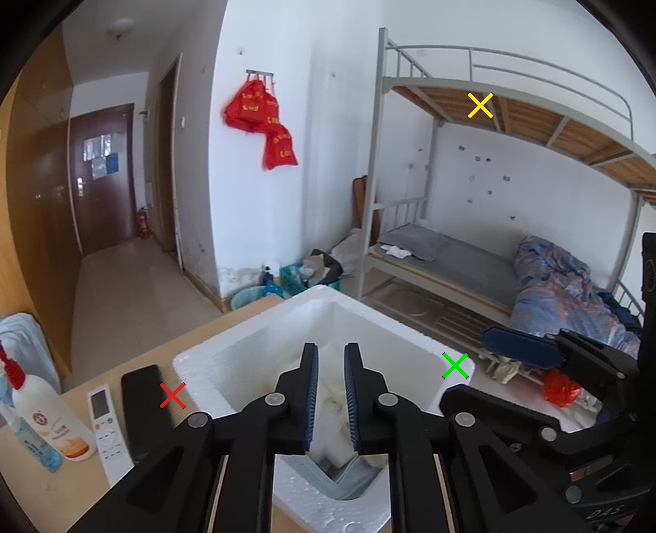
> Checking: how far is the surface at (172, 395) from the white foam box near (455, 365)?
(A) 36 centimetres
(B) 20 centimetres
A
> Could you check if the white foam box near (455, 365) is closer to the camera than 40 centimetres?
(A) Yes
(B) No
A
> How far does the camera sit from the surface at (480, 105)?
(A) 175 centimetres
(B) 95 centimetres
B
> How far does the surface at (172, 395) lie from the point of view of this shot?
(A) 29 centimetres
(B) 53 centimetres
A
